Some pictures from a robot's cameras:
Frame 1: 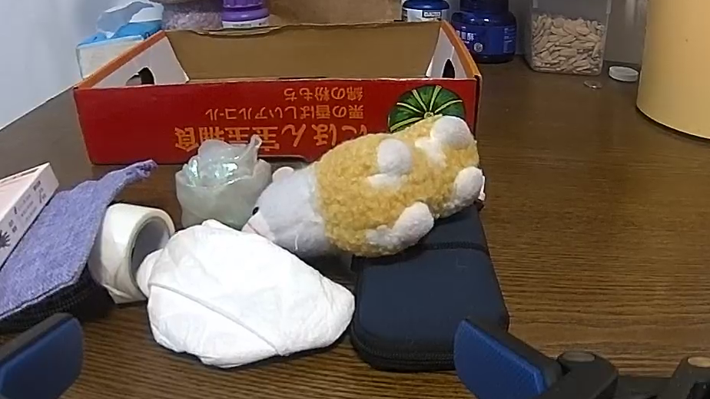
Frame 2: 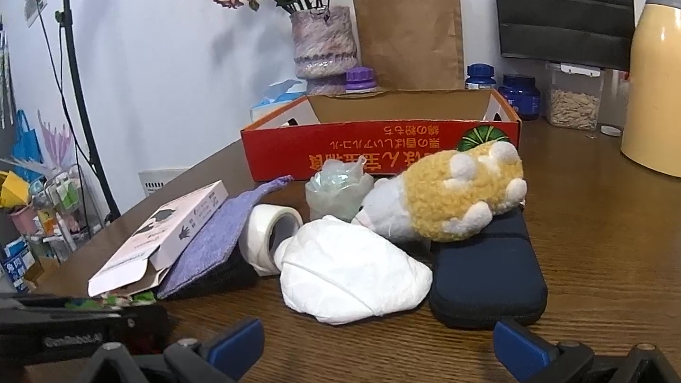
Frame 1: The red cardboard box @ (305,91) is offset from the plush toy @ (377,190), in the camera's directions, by 0.9 inches left, 2.8 inches up and 6.3 inches forward.
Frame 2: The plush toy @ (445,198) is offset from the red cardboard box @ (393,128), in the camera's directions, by 1.0 inches right, 3.6 inches down and 6.0 inches back.
